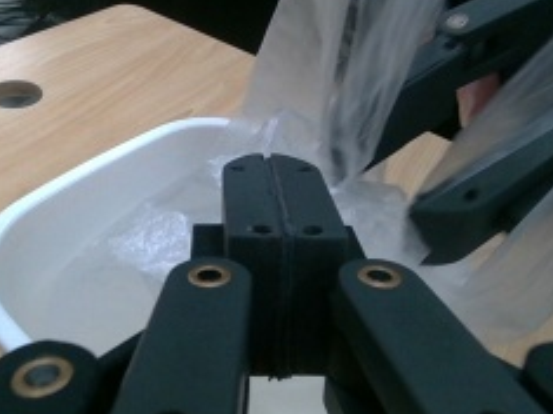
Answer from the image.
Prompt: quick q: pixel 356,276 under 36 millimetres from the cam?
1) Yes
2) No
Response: 2) No

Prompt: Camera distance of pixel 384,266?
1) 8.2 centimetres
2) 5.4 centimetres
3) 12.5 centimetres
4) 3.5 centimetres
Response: 1) 8.2 centimetres

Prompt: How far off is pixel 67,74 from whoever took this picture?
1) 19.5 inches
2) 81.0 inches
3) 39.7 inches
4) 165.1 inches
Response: 1) 19.5 inches

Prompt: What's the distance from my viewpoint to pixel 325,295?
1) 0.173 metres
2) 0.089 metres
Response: 2) 0.089 metres

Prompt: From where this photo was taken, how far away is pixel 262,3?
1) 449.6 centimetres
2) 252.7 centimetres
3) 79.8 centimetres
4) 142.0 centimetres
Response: 4) 142.0 centimetres

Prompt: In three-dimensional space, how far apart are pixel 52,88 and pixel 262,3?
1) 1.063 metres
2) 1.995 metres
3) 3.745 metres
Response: 1) 1.063 metres

